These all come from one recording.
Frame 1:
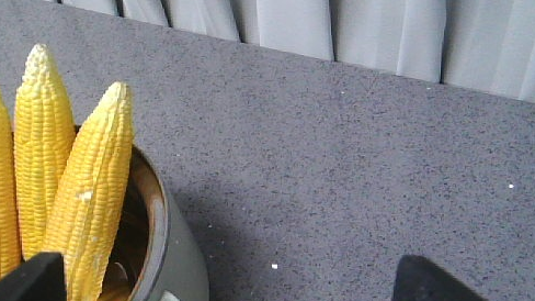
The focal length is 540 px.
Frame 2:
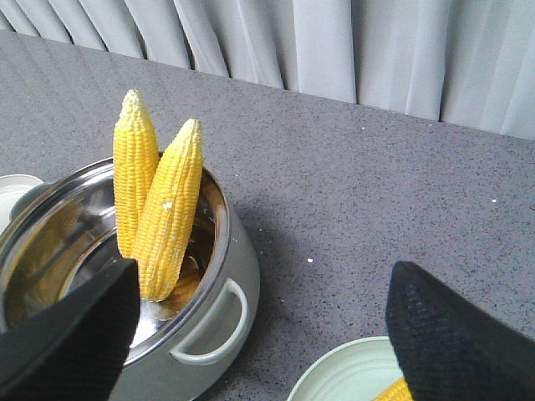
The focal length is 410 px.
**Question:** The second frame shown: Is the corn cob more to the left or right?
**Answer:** left

